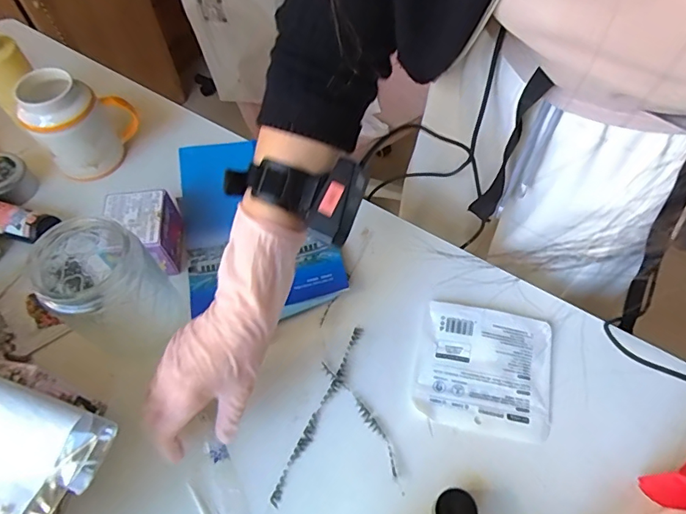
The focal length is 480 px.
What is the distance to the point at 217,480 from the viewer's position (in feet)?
1.45

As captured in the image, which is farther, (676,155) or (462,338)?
(462,338)

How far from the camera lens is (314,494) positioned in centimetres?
43.4

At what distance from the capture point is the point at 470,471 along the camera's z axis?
1.445ft

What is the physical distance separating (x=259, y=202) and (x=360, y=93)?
0.12 m

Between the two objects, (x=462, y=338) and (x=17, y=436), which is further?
(x=462, y=338)

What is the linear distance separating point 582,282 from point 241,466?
443 millimetres

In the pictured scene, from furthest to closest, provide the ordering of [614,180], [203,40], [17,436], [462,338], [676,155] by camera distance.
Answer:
[203,40] > [462,338] > [614,180] > [676,155] > [17,436]

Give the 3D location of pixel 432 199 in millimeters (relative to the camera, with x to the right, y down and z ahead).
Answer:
(139, -88, 729)

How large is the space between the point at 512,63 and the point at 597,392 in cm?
33.2

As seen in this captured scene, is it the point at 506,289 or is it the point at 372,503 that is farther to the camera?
the point at 506,289

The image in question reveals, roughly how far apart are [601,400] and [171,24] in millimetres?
1707

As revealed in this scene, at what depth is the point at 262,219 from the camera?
15.05 inches

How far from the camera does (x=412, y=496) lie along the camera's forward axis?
0.43 m

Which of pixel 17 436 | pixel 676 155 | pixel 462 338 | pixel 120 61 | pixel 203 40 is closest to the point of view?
pixel 17 436

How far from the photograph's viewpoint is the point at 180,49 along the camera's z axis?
170.7 centimetres

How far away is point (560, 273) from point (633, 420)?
187 mm

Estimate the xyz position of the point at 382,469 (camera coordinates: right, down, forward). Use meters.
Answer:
(0.037, 0.198, 0.443)

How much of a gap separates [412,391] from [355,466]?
9.0 centimetres

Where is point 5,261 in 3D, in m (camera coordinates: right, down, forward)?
(-0.380, 0.005, 0.558)

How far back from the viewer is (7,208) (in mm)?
573

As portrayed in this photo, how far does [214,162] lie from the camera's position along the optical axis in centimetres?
63.3

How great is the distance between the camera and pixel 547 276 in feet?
1.95
